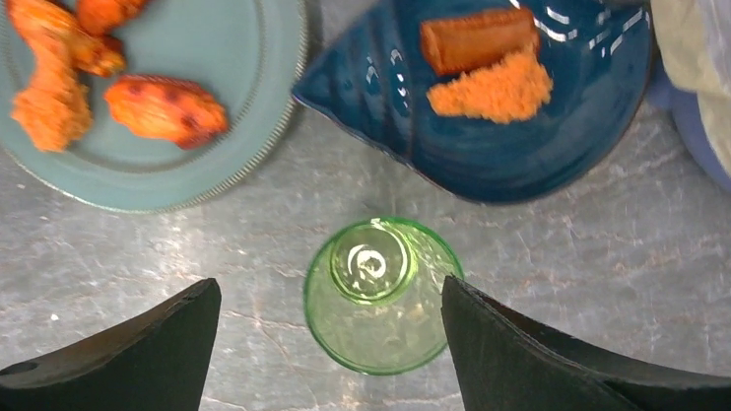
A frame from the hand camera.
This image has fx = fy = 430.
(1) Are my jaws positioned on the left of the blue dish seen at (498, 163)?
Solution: yes
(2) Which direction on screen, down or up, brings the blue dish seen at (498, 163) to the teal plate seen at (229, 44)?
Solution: up
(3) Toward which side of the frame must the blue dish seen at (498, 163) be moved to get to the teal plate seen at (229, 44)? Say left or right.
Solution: left
